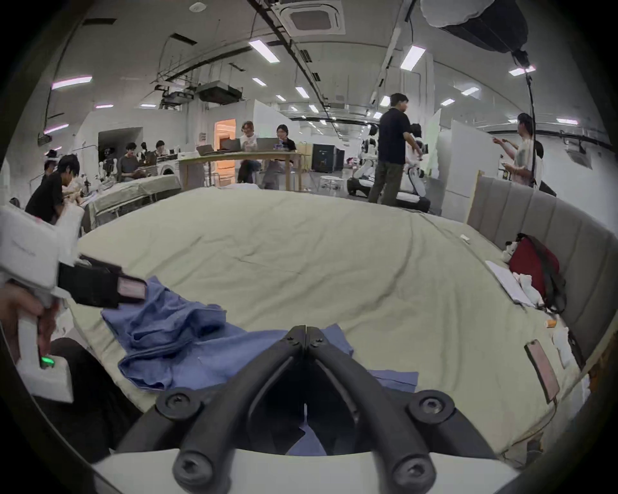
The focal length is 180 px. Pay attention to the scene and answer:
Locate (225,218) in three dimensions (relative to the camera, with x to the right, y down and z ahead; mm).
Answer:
(-310, -107, 633)

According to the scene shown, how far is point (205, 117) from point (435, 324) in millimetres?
8902

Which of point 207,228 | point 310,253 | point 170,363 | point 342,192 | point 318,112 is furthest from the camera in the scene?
point 318,112

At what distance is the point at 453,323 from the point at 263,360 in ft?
1.156

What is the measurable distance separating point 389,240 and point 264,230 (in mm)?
399

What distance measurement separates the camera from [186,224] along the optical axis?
561 mm

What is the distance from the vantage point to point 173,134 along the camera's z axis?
16.037ft

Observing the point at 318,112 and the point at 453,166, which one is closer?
the point at 453,166

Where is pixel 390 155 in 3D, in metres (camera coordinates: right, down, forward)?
(1.010, -1.132, 1.945)

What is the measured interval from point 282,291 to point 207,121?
8.707m

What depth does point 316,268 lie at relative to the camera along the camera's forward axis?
39.6 centimetres

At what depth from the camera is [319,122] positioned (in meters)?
6.742

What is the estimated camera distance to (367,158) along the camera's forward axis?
10.775 feet

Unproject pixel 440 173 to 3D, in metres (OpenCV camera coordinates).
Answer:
(2.383, -1.331, 2.592)

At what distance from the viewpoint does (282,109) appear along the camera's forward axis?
669.6cm

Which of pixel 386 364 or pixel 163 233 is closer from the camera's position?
pixel 386 364

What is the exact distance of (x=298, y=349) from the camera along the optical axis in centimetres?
8.2

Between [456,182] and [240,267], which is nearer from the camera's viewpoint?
[240,267]

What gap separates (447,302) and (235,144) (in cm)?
260.3

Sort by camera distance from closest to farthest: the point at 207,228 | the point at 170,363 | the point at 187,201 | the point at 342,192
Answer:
the point at 170,363, the point at 207,228, the point at 187,201, the point at 342,192

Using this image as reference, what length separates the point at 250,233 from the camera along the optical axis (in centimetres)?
52.6

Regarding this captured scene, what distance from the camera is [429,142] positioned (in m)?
2.661

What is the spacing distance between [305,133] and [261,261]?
27.235 ft
